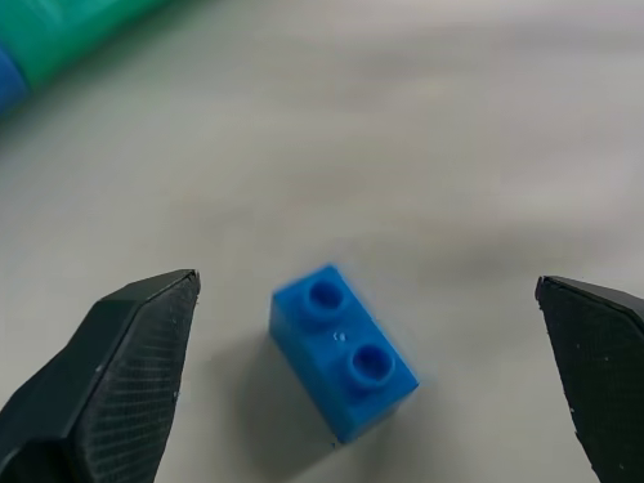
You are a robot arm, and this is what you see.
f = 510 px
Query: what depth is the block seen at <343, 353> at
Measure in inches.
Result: 4.3 inches.
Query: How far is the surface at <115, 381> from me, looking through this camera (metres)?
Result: 0.064 metres.
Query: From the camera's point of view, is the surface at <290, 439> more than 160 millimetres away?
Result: No.
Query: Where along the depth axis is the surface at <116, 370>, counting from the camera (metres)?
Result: 0.064 metres.
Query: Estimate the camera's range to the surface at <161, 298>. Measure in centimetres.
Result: 8.1 centimetres.
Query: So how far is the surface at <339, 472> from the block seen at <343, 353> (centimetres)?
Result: 2.8 centimetres.
